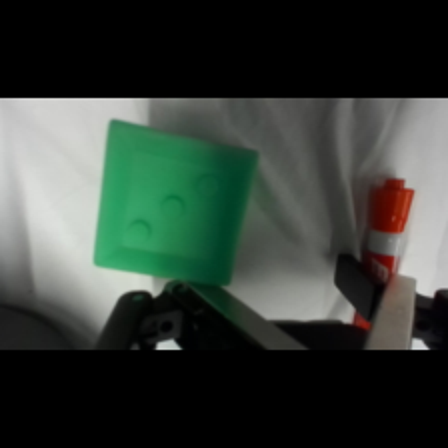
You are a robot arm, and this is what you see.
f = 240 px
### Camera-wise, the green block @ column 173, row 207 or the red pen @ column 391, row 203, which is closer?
The green block

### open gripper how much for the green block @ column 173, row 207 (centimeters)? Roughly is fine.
6 centimeters

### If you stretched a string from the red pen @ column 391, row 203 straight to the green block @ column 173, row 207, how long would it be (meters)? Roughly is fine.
0.12 meters

